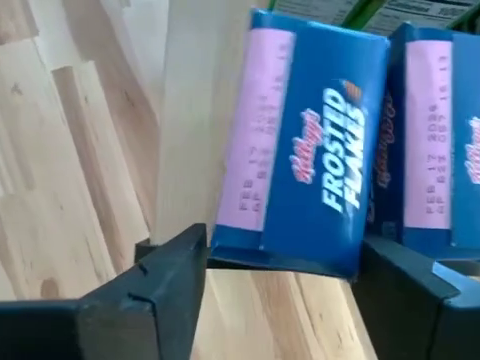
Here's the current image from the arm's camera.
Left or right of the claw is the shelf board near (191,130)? Left
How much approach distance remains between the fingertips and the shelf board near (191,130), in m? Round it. ~0.11 m
